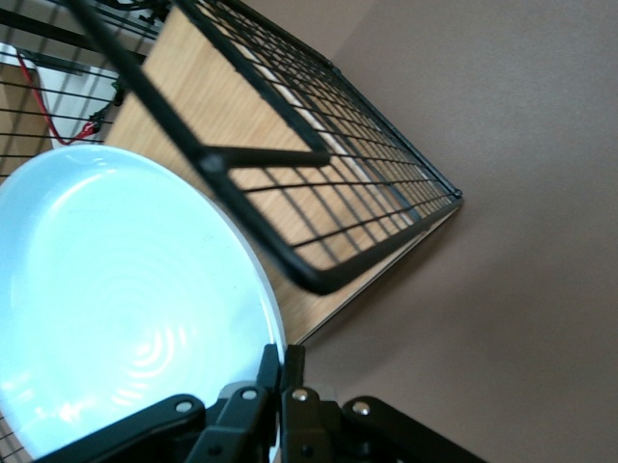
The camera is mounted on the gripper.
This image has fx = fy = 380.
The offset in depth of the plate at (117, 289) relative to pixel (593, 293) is -2.0 inches.
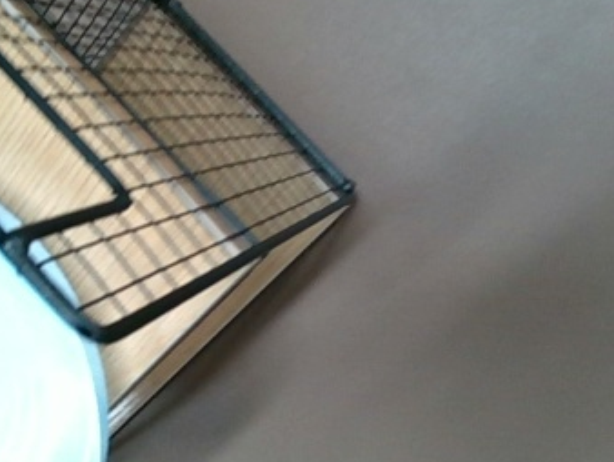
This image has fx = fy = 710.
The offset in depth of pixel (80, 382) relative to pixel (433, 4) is -4.3 inches.
